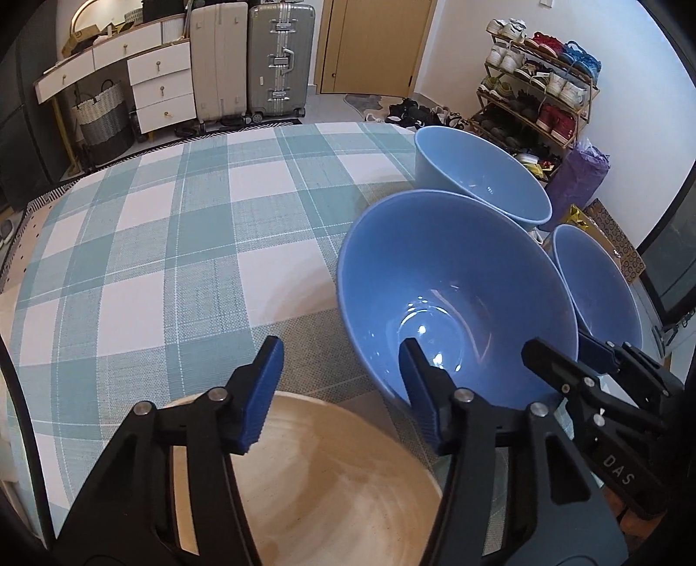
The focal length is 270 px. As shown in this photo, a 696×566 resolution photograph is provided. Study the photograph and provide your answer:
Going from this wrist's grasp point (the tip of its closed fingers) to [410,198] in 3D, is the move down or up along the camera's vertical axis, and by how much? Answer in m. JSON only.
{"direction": "up", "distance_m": 0.096}

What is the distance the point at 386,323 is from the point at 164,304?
8.77 inches

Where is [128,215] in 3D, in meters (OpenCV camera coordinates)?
(-0.313, -0.086, 0.294)

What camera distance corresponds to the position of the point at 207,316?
233mm

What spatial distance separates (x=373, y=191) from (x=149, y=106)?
1.943 m

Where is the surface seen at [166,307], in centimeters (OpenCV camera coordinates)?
(-17.7, 3.5, 22.9)

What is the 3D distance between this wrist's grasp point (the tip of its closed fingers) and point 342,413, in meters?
0.053

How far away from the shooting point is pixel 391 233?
206 millimetres

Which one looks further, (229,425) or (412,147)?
(412,147)

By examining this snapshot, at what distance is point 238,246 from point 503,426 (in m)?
0.294

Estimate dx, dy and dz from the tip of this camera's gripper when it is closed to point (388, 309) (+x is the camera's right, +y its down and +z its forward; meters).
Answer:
(0.042, -0.004, 0.092)

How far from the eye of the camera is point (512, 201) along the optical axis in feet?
1.055

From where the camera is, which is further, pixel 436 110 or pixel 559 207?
pixel 436 110

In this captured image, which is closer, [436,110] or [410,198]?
[410,198]

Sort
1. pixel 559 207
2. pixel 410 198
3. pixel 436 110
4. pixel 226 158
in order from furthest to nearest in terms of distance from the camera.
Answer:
pixel 436 110
pixel 559 207
pixel 226 158
pixel 410 198

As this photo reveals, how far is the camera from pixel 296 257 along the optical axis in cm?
29.0

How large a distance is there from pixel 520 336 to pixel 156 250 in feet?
1.338

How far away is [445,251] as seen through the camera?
235 millimetres

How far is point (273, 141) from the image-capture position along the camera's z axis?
44.4 cm

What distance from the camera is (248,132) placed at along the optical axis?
0.459m

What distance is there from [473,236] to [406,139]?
0.404 metres

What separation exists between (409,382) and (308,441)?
0.109m

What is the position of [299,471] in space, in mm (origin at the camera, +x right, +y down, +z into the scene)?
(-29, 147, 155)

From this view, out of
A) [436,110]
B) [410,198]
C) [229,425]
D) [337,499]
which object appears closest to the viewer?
[229,425]

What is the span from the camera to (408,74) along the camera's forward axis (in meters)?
2.420

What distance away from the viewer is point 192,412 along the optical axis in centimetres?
6.3

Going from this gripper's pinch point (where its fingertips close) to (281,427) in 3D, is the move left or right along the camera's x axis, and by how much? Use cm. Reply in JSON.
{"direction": "left", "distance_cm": 4.1}
